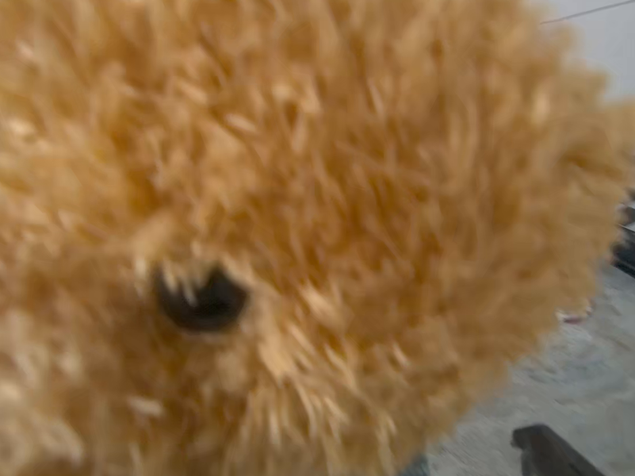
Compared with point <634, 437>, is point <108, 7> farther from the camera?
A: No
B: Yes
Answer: A
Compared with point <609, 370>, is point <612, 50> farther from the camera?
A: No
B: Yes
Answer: B
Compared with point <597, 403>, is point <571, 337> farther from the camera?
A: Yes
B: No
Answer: A
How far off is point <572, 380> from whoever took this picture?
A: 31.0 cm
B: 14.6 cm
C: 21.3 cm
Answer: A
